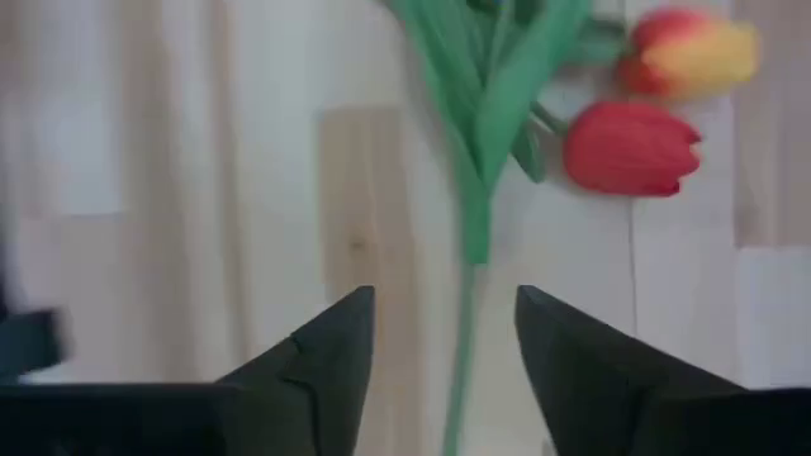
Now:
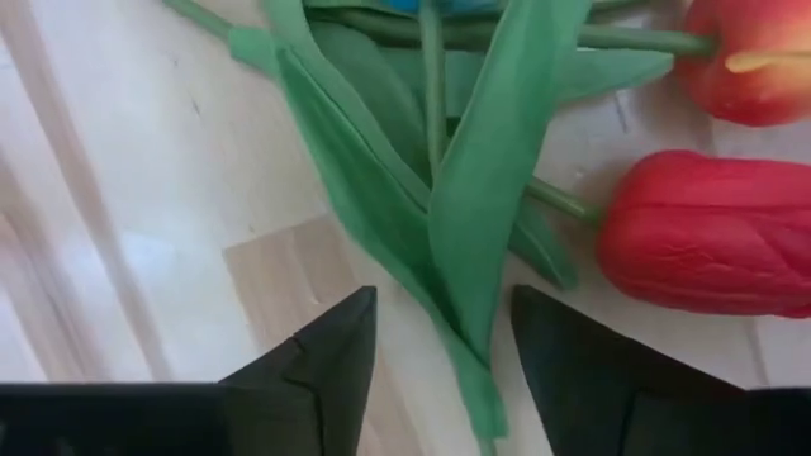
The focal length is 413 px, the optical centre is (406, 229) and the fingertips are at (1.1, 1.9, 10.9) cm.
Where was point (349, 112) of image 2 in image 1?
[446, 33]
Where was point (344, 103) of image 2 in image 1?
[446, 25]
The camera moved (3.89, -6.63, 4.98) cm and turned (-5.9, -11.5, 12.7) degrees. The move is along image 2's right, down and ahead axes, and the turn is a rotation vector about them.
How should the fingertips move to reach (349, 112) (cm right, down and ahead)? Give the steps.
Same point in image 1: (446, 33)
Lens distortion: small
With the camera's turn undone = (446, 33) rotated by (5.9, 11.5, -12.7) degrees = (483, -43)
Parallax in y = -43 - 112 = -155 px
Pixels from centre = -43 - 229 = -272 px
Depth = (focal length · move down - pixels from centre · move ahead) / parallax = (413 · (-6.63) - (-272) · 4.98) / (-155) = (-2738.19 - (-1354.56)) / (-155) = -1383.63 / (-155) = 8.9 cm
Right of the camera = (x - centre x) · depth / focal length = (349 - 406) · 8.9 / 413 = -1.2 cm
Down from the camera = (y - centre y) · depth / focal length = (112 - 229) · 8.9 / 413 = -2.5 cm
From the fingertips = (right, down, depth) - fingertips = (-1.2, -2.5, 8.9) - (1.1, 1.9, 10.9) = (-2.3, -4.4, -2.0) cm
If I closed now, would that point be between the fingertips? no
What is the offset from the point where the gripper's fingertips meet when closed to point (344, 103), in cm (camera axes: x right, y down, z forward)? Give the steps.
Same point in image 1: (446, 25)
Lens distortion: small
With the camera's turn undone = (446, 25) rotated by (5.9, 11.5, -12.7) degrees = (481, -52)
Parallax in y = -52 - 103 = -155 px
Pixels from centre = -52 - 229 = -281 px
Depth = (focal length · move down - pixels from centre · move ahead) / parallax = (413 · (-6.63) - (-281) · 4.98) / (-155) = (-2738.19 - (-1399.38)) / (-155) = -1338.81 / (-155) = 8.6 cm
Right of the camera = (x - centre x) · depth / focal length = (344 - 406) · 8.6 / 413 = -1.3 cm
Down from the camera = (y - centre y) · depth / focal length = (103 - 229) · 8.6 / 413 = -2.6 cm
From the fingertips = (right, down, depth) - fingertips = (-1.3, -2.6, 8.6) - (1.1, 1.9, 10.9) = (-2.4, -4.5, -2.3) cm
If I closed now, would that point be between the fingertips? no
